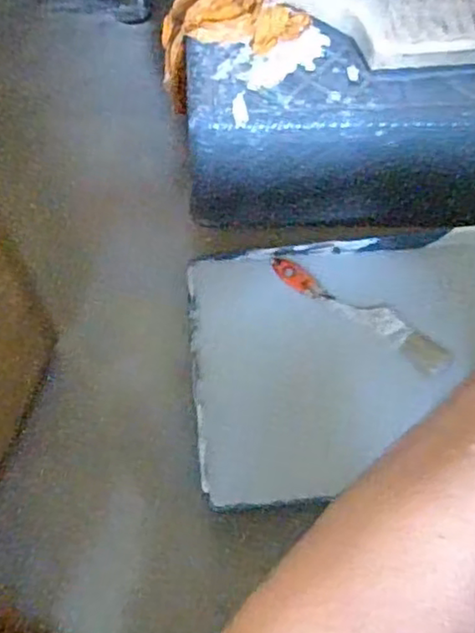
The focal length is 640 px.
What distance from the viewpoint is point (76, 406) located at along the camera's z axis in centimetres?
69.8

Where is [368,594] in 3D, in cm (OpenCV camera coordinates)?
(4.3, 9.2, 22.1)

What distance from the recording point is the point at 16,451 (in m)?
0.672

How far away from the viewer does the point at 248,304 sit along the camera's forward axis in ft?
2.366

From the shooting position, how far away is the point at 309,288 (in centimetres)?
73.2

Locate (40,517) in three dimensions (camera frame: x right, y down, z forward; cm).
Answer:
(-20.1, 20.4, 66.5)

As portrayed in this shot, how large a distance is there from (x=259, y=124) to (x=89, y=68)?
47.2 centimetres

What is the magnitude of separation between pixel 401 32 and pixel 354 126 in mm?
100

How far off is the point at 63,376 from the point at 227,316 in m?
0.191

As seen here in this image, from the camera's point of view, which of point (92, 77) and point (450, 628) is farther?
point (92, 77)

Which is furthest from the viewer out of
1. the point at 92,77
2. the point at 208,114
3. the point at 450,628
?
the point at 92,77

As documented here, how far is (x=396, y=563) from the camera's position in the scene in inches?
9.11

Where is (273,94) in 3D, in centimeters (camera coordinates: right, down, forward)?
(3.7, -22.7, 64.9)

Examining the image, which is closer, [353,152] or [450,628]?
[450,628]

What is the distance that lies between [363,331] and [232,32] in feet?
1.163

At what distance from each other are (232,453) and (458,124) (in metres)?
0.420

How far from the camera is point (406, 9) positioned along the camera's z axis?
0.644 metres

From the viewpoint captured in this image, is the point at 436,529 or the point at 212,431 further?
the point at 212,431

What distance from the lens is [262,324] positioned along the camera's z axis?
2.368 ft

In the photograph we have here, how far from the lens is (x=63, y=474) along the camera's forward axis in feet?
2.234

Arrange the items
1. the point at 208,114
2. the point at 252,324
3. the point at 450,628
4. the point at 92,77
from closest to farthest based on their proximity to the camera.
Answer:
the point at 450,628
the point at 208,114
the point at 252,324
the point at 92,77

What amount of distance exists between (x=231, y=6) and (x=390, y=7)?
0.165m

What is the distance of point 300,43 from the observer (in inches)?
26.18
